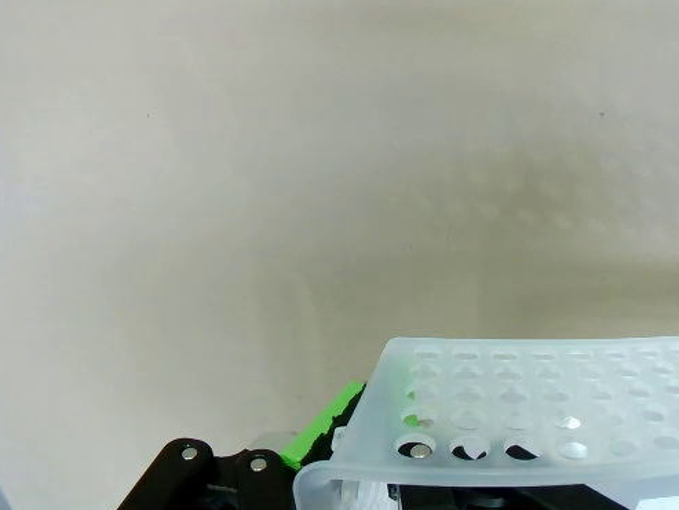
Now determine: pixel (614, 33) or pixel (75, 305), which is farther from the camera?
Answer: pixel (75, 305)
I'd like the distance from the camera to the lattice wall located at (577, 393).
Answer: roughly 10.9 centimetres
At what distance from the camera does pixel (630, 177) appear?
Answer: roughly 14.6 centimetres
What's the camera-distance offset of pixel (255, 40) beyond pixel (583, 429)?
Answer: roughly 7.9 centimetres
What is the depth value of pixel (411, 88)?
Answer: roughly 16.2 centimetres
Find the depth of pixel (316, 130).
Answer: roughly 17.9 centimetres
